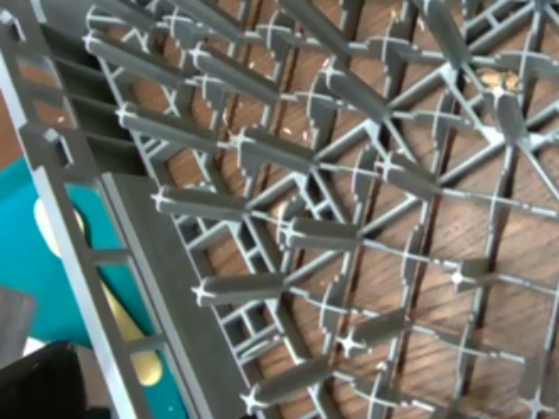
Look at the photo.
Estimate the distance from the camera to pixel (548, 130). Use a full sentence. The depth of pixel (548, 130) is 27.0 cm.
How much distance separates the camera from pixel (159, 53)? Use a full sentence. Looking through the camera, pixel (159, 53) is about 39.8 cm away.
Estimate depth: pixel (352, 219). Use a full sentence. The distance from the camera to pixel (352, 219) comes out to 31.1 cm.
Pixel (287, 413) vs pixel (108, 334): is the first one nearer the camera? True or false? False
